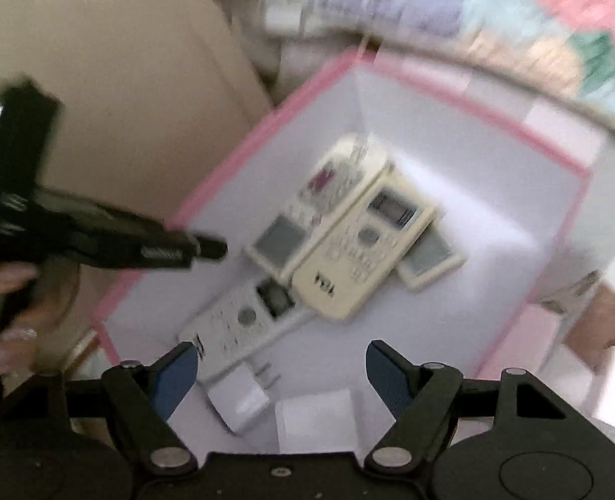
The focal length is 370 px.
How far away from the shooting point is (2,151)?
123mm

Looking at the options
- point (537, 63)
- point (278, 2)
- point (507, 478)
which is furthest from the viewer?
point (278, 2)

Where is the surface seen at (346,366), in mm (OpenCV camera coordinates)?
(31, 91, 285)

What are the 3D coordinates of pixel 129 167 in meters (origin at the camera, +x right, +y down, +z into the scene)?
(-0.161, -0.077, 0.312)

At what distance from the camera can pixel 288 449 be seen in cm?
23.8

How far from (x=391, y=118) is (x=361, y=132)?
4.2 cm

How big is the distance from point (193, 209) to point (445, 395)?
22.8 cm

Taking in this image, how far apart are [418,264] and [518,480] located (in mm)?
253

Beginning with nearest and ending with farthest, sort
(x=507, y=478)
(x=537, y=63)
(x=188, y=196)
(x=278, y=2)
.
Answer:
1. (x=507, y=478)
2. (x=537, y=63)
3. (x=278, y=2)
4. (x=188, y=196)

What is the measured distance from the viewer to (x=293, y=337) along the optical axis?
30.4cm

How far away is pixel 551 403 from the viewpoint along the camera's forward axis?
0.068m

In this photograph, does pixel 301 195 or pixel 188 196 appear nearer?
pixel 301 195

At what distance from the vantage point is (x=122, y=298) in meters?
0.249

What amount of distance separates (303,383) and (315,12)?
0.328 meters

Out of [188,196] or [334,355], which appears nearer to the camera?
[334,355]

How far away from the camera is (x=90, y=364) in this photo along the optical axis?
13.23 inches

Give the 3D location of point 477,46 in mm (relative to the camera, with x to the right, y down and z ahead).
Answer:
(147, -172, 262)

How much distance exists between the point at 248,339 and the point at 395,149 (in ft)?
0.728

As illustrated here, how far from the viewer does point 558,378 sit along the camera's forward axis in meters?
0.234

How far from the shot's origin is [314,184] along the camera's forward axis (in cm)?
32.7

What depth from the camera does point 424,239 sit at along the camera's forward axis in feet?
0.978

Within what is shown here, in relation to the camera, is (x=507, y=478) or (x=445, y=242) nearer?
(x=507, y=478)

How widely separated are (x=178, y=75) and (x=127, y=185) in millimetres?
113
